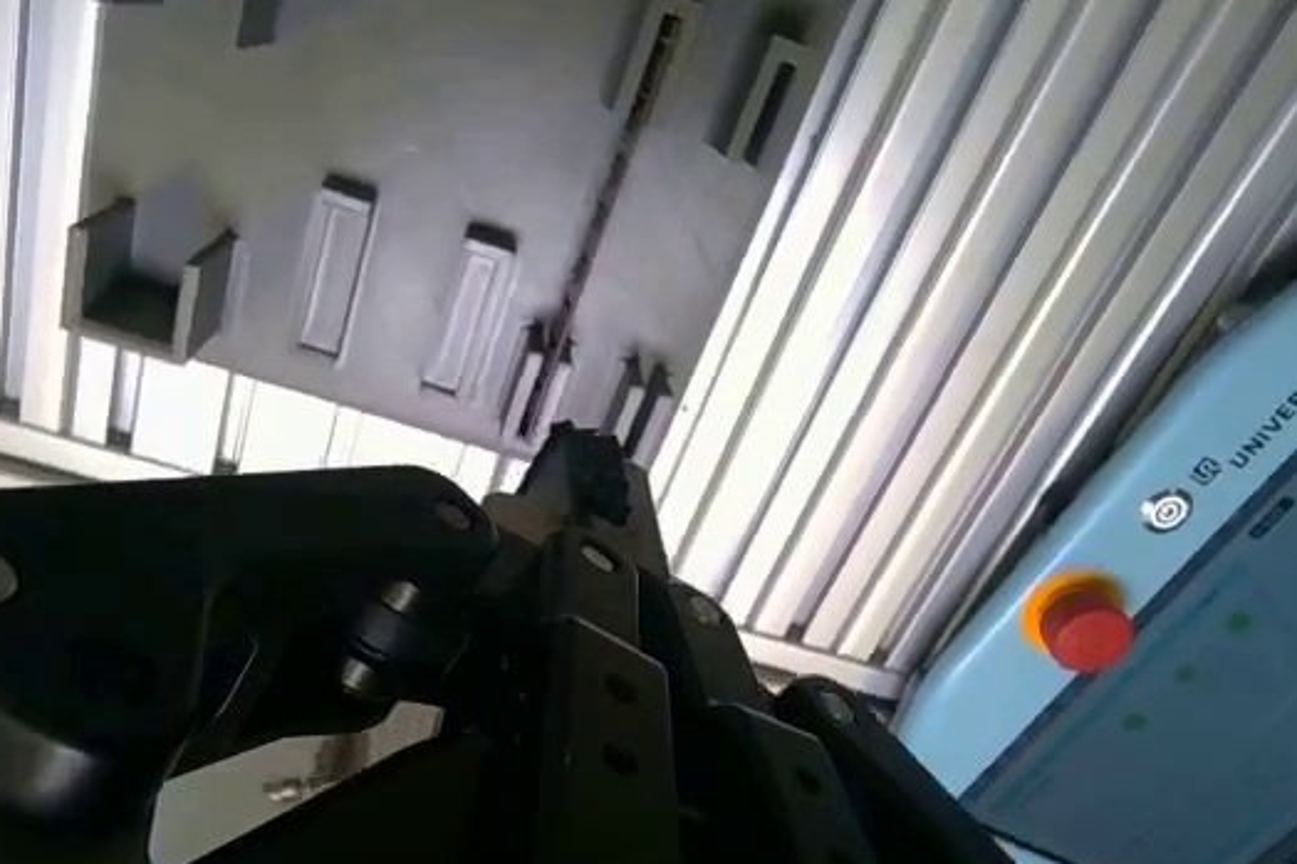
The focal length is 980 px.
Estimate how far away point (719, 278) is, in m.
0.326
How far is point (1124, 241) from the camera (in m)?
0.330
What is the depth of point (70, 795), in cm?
6.6
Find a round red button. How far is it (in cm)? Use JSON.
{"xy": [1085, 627], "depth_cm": 34.6}
